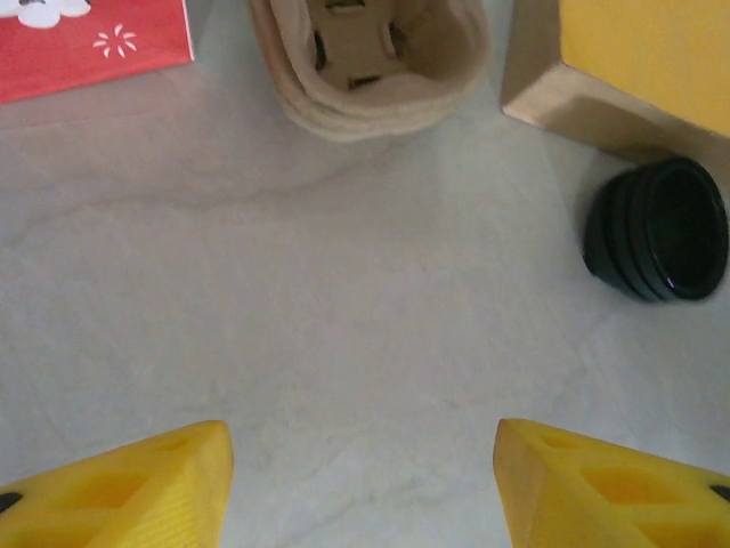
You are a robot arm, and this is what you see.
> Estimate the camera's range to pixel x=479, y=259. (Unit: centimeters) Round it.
28 centimeters.
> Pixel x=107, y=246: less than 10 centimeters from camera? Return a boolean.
False
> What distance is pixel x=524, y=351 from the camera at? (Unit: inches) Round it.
11 inches.
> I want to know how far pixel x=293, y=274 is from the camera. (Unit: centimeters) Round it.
25 centimeters.
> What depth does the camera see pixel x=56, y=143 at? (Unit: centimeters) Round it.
22 centimeters.
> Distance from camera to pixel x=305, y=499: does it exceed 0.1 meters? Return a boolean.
True
